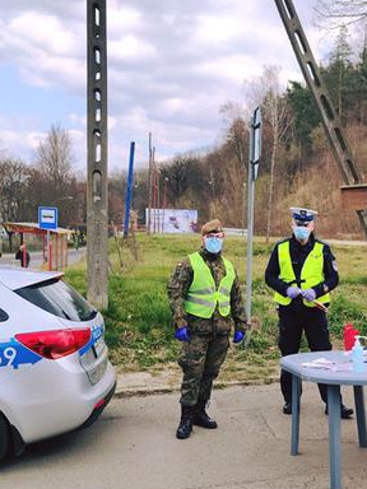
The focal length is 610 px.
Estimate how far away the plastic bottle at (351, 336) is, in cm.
477.7
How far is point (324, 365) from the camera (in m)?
4.46
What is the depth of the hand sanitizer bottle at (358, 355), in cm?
438.7
